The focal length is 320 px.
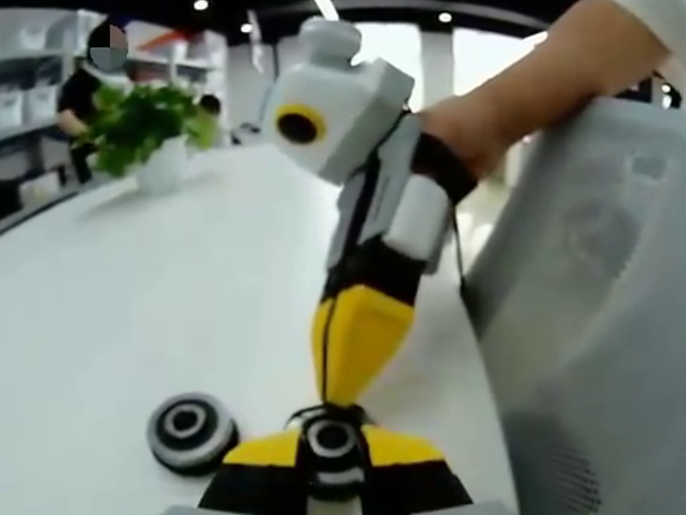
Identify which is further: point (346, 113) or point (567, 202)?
point (567, 202)

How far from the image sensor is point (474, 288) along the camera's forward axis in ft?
0.85

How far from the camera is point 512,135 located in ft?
0.66

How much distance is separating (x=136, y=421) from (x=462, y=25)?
574.6cm

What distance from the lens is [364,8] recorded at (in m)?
3.92

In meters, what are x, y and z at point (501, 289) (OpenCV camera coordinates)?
(0.125, 0.023, 0.233)

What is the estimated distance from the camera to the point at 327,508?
10.3 centimetres

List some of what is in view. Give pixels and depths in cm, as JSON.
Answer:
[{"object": "small metal wheel", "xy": [332, 453], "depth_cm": 11.2}]

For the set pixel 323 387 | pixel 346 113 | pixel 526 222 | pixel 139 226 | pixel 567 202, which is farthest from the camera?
pixel 139 226

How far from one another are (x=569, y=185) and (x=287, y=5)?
5197 millimetres

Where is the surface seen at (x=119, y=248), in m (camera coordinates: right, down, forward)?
(-0.306, -0.018, 0.373)

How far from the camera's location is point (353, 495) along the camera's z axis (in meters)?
0.11

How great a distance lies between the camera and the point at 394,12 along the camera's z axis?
395.9cm

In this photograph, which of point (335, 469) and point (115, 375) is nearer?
point (335, 469)

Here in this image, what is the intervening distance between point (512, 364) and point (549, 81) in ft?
0.68

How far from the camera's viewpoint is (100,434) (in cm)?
12.1

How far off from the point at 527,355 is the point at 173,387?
224 millimetres

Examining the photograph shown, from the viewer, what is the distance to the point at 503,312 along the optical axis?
22.3 cm
